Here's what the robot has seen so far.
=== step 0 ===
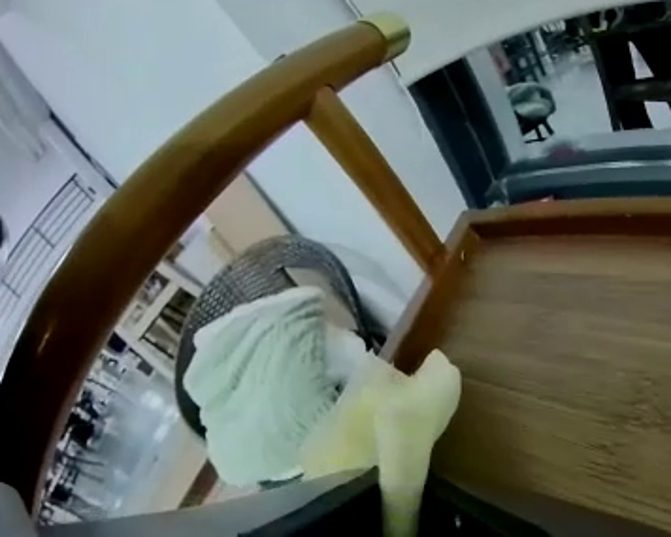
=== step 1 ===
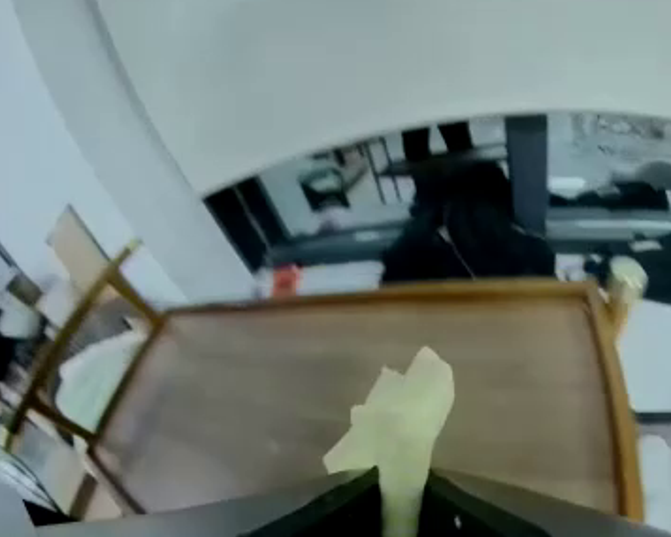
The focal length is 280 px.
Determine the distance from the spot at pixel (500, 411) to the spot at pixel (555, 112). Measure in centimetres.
The straight-line distance between the spot at pixel (500, 411) and the spot at pixel (555, 112) is 50.1 centimetres.
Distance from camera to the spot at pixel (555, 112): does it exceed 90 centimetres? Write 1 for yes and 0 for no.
0
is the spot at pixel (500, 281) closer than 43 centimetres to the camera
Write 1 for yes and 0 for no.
1
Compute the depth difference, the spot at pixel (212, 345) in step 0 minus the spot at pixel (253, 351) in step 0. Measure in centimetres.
Along the optical axis, the spot at pixel (212, 345) in step 0 is offset behind the spot at pixel (253, 351) in step 0 by 8.9 centimetres.
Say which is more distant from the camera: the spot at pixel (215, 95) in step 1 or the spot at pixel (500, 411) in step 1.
Between the spot at pixel (215, 95) in step 1 and the spot at pixel (500, 411) in step 1, the one lying at greater depth is the spot at pixel (215, 95) in step 1.
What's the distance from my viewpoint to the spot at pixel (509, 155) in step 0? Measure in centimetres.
Looking through the camera, the spot at pixel (509, 155) in step 0 is about 74.3 centimetres away.
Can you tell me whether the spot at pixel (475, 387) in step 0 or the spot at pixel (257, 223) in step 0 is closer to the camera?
Checking the spot at pixel (475, 387) in step 0 against the spot at pixel (257, 223) in step 0, the one with less depth is the spot at pixel (475, 387) in step 0.
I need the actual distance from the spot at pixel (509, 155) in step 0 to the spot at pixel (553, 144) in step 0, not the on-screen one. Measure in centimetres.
The segment joining the spot at pixel (509, 155) in step 0 and the spot at pixel (553, 144) in step 0 has a length of 18.5 centimetres.
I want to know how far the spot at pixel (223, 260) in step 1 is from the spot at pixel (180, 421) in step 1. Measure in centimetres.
The distance separating the spot at pixel (223, 260) in step 1 and the spot at pixel (180, 421) in step 1 is roughly 74.7 centimetres.
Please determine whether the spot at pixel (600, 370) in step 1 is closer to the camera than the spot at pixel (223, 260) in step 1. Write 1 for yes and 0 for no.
1
